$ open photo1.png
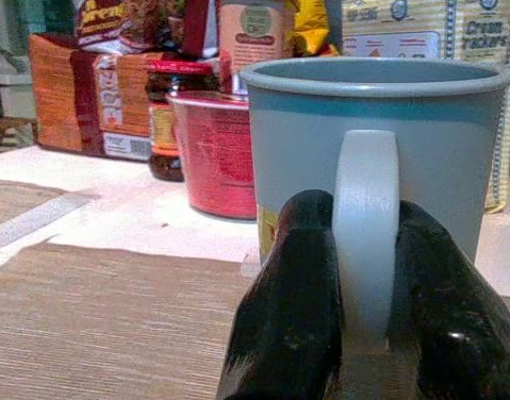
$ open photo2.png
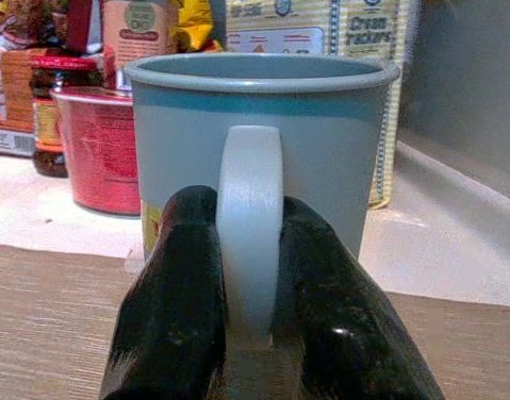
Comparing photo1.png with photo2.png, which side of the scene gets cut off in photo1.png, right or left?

right

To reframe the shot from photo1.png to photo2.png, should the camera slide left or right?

right

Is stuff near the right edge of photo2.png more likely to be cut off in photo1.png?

yes

